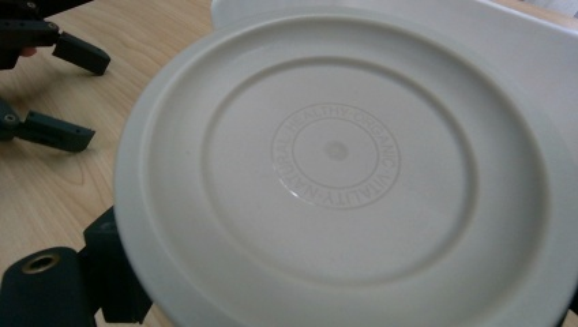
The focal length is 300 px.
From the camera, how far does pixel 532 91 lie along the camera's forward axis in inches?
7.28

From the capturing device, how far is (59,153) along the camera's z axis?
231 millimetres

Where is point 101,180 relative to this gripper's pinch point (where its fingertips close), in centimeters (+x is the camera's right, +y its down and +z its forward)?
(-14.6, 0.6, 10.3)

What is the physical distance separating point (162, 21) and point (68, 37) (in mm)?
115

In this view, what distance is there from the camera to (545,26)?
165 mm

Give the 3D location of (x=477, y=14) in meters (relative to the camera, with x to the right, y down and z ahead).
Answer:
(0.119, -0.094, 0.185)

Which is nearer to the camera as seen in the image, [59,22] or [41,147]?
[41,147]

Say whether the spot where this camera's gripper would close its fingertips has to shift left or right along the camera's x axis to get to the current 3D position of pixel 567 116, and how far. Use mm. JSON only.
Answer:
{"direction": "right", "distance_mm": 160}

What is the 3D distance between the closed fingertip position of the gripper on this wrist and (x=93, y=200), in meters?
0.174

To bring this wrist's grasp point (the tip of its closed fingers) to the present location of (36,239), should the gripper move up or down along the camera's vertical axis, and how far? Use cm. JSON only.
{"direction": "down", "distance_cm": 4.3}

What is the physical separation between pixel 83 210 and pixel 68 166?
46mm

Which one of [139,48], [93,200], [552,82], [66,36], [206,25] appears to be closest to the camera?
[552,82]

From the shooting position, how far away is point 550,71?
0.174 m

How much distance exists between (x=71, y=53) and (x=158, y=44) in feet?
0.271

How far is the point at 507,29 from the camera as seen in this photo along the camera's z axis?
178 mm

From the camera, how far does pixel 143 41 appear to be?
0.322 meters

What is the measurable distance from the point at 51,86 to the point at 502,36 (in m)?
0.371

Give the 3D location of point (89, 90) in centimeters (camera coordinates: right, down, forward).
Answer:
(-18.6, -6.8, 27.5)

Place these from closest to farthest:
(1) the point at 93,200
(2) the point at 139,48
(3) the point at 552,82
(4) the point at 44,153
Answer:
(3) the point at 552,82 → (1) the point at 93,200 → (4) the point at 44,153 → (2) the point at 139,48

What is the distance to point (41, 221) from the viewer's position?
0.197 metres

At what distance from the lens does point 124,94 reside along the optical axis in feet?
0.890

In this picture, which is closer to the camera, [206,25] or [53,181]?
[53,181]

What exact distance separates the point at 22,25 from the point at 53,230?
0.550 feet

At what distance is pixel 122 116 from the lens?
25.5cm

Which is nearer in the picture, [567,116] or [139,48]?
[567,116]

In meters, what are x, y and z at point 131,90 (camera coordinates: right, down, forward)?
(-0.146, -0.068, 0.274)

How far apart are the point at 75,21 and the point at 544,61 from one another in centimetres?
45.3
